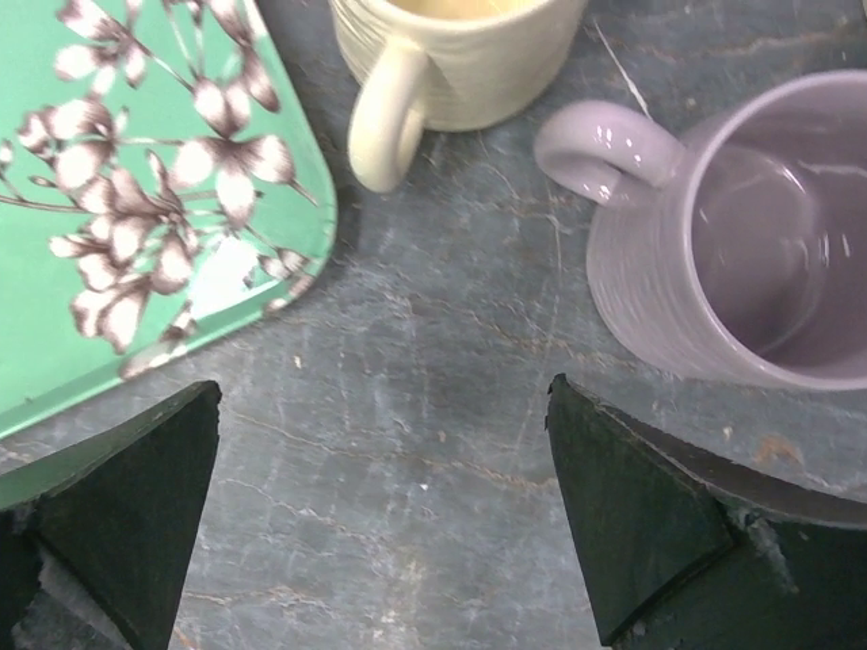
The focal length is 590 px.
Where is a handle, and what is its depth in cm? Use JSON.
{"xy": [596, 141], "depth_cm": 18.3}
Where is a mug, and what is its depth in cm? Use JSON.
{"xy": [776, 244], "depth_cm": 24.7}
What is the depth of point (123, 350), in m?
0.267
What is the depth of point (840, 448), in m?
0.248
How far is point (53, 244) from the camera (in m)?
0.267
